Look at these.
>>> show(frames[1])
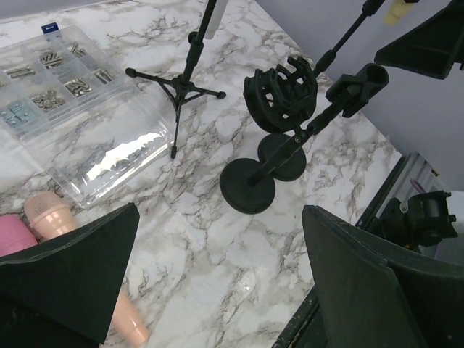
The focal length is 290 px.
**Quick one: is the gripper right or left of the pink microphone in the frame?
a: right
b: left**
a: right

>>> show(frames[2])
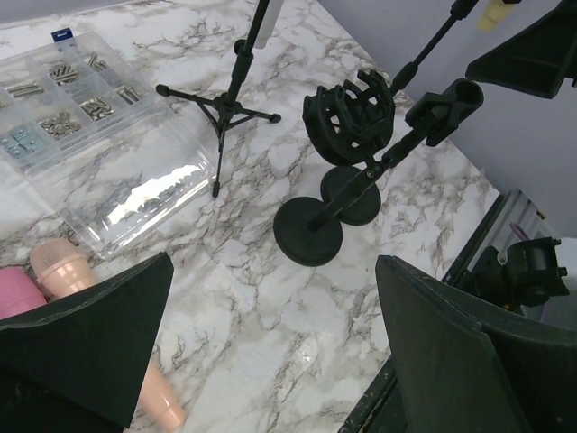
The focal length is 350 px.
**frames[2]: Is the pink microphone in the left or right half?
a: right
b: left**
b: left

